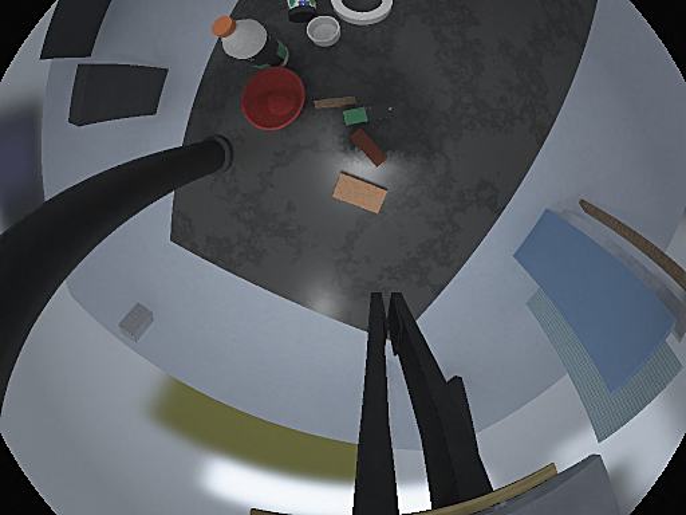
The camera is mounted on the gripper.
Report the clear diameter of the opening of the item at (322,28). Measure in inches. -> approximately 2.0 in
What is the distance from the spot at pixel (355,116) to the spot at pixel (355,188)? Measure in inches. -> approximately 5.4 in
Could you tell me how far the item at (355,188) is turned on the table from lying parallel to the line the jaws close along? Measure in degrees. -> approximately 19 deg
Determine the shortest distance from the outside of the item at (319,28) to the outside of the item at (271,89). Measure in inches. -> approximately 2.9 in
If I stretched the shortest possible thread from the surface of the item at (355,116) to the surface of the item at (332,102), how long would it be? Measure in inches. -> approximately 0.4 in
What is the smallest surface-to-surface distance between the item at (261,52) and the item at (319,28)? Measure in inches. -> approximately 1.9 in
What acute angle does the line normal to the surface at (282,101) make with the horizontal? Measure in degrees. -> approximately 90 deg
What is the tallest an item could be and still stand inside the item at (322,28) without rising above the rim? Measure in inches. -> approximately 1.2 in
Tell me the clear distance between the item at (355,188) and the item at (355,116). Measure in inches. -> approximately 3.6 in
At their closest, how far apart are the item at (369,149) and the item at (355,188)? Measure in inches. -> approximately 1.4 in
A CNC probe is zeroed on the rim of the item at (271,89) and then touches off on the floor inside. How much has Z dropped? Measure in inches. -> approximately 2.0 in
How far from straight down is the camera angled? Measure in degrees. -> approximately 30 deg
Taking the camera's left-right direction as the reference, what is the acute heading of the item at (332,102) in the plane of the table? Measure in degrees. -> approximately 5 deg
